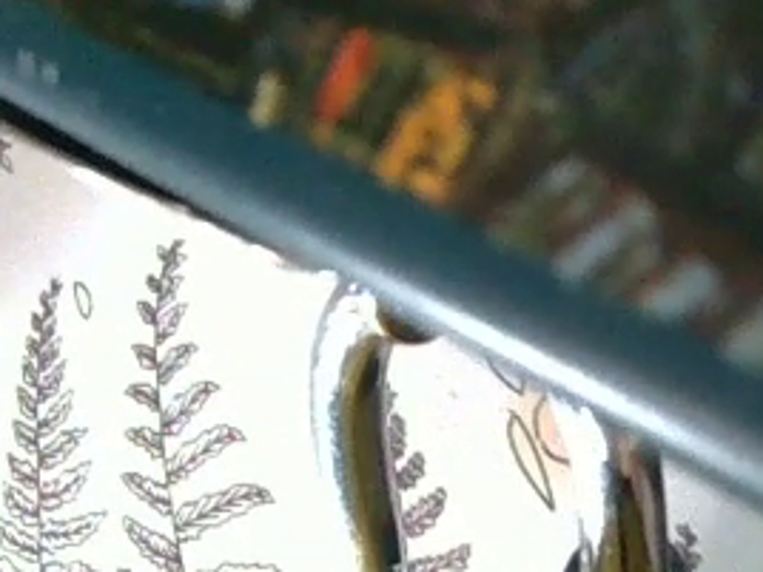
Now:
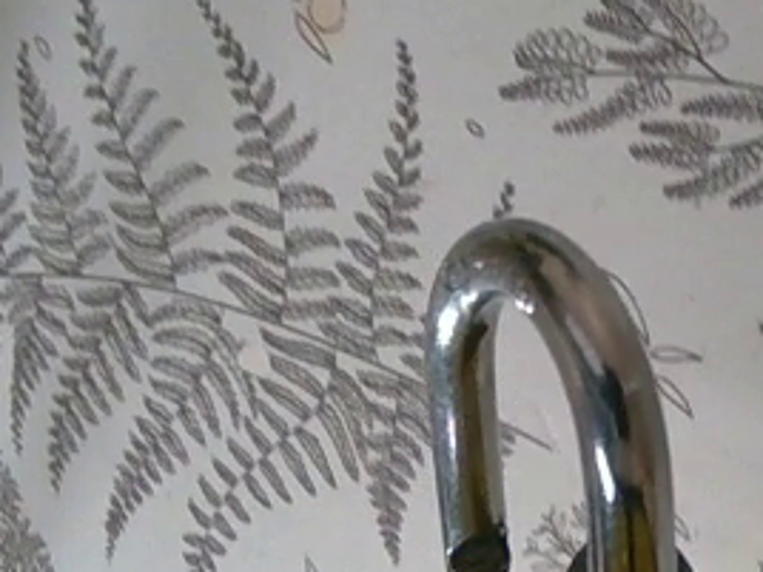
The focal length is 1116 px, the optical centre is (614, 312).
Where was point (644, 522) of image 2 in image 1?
moved
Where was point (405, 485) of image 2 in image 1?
out of view
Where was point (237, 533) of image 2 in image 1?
out of view
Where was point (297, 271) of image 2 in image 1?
out of view
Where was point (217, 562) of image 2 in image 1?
out of view
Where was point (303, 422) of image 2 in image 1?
out of view
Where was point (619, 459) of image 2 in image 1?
moved
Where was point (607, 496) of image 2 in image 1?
moved
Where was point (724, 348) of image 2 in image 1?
out of view
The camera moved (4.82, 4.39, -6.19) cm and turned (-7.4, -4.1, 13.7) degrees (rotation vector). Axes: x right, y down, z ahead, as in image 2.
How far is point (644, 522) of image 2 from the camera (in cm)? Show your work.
Same point in image 1: it moved, so can't triangulate
Estimated depth ≈ 7.4 cm
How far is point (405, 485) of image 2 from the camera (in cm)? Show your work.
Same point in image 1: out of view, so can't triangulate
Estimated depth ≈ 17.1 cm
